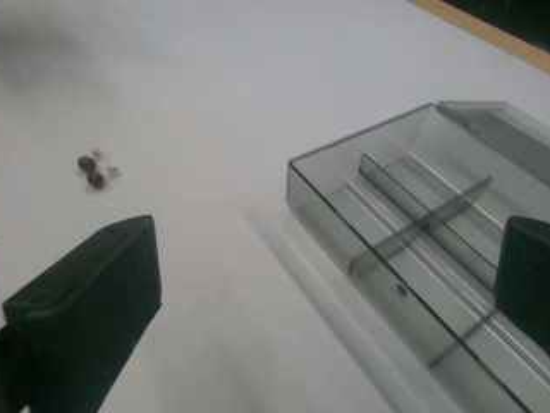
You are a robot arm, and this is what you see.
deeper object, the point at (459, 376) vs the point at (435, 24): The point at (435, 24)
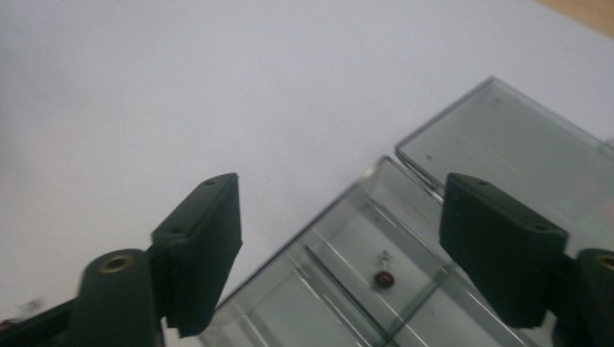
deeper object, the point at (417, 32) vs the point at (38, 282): The point at (417, 32)
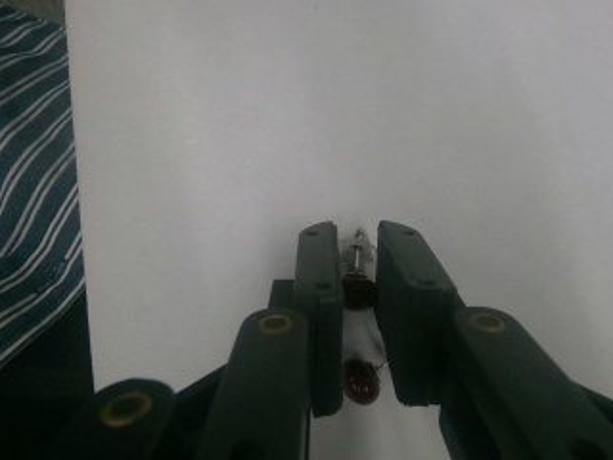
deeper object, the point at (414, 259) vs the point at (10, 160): The point at (10, 160)
